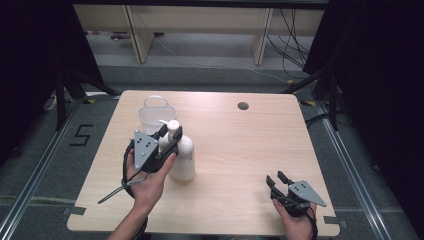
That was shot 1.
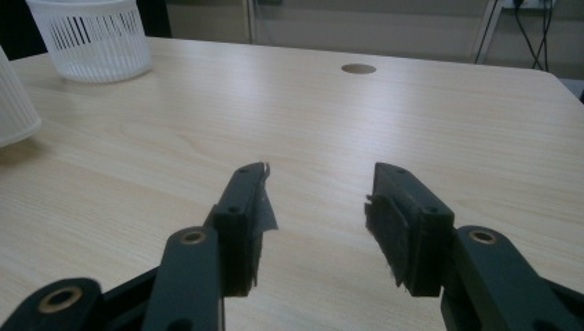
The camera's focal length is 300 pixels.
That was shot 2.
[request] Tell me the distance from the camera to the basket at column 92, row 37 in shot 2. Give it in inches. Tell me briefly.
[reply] I'd estimate 15.4 inches.
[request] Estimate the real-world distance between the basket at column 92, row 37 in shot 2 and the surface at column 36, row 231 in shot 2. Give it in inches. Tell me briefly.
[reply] About 11.9 inches apart.
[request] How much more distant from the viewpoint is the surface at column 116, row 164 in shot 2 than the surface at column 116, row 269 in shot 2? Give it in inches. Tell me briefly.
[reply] That's about 3.6 inches.
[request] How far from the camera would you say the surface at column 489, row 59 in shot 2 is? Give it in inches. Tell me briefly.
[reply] About 53.5 inches from the camera.
